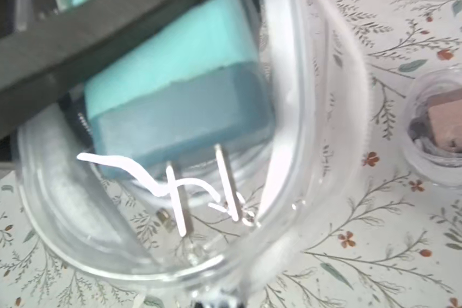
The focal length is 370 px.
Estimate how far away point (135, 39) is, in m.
0.078
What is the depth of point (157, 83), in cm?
8.0
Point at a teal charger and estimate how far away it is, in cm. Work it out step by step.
Pixel: (182, 98)
Opposite edges: (86, 110), (258, 56)
Size in the image = sqrt((258 - 86)^2 + (110 - 56)^2) = 180 px
Real size ≈ 4.1 cm
Depth = focal length * real size / size in the image = 370 * 4.1 / 180 = 8.4 cm
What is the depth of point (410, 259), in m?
0.283
